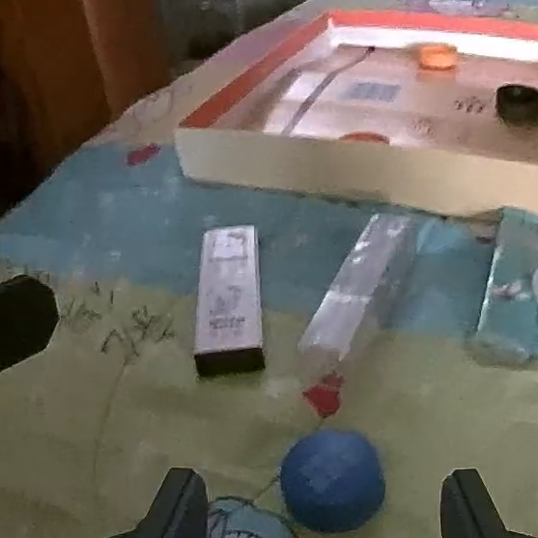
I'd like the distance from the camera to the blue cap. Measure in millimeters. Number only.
165

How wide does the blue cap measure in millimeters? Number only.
29

